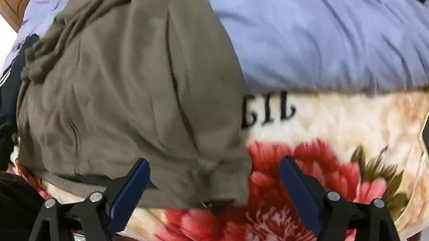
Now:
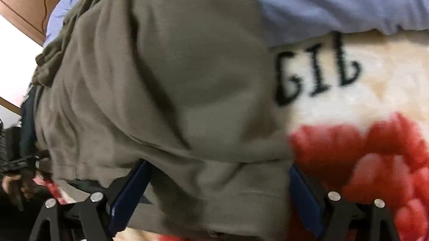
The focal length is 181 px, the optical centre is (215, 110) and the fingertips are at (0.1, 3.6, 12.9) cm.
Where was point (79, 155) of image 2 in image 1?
[79, 154]
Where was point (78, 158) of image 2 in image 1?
[78, 156]
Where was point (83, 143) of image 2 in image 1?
[84, 143]
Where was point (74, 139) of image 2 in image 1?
[74, 139]
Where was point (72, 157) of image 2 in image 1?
[71, 155]
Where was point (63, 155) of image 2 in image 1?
[60, 152]
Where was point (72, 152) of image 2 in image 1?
[71, 151]
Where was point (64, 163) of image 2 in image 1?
[62, 160]
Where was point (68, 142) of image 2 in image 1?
[67, 141]
